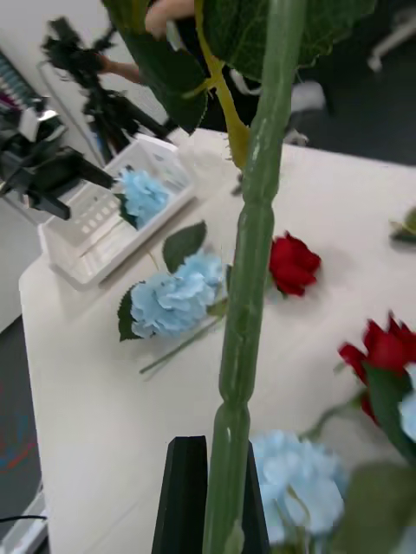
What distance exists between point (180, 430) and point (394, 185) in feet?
1.505

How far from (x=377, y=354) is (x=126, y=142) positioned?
3.680 feet

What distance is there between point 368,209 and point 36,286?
0.868 metres

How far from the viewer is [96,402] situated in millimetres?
553

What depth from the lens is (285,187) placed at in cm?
62.9

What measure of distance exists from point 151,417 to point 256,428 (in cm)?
16.3

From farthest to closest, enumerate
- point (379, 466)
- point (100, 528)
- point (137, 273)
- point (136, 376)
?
point (137, 273) → point (136, 376) → point (100, 528) → point (379, 466)

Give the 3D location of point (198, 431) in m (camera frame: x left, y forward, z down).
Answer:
(0.006, 0.426, 0.193)

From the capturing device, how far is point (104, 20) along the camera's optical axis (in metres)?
2.088

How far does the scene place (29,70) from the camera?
1997 mm

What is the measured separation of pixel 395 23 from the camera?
6.754ft

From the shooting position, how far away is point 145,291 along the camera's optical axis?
20.83 inches

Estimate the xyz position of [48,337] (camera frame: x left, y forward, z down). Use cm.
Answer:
(34.7, 76.1, 13.2)

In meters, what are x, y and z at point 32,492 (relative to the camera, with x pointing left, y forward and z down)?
(0.762, 1.501, 0.959)

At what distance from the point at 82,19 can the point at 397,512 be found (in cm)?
263.8

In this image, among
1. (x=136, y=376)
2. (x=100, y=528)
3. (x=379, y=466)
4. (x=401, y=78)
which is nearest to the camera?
(x=379, y=466)

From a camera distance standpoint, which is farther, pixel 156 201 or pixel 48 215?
pixel 48 215

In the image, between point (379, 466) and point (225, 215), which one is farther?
point (225, 215)

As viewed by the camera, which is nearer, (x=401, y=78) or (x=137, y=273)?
(x=137, y=273)

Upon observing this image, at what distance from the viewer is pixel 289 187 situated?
623 millimetres

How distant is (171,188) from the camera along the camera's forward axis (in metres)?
0.866

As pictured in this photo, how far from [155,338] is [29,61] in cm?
218.3

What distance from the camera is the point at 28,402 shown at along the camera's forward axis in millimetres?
1918
